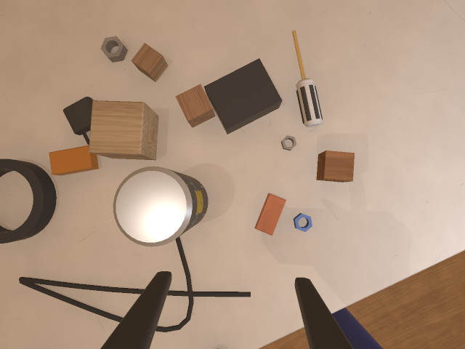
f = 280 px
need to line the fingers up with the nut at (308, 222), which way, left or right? Right, I think.
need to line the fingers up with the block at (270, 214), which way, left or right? Right, I think.
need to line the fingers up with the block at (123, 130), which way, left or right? Left, I think.
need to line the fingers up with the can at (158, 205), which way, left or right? Left, I think.
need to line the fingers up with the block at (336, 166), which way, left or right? Right, I think.
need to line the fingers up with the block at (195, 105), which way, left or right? Left, I think.
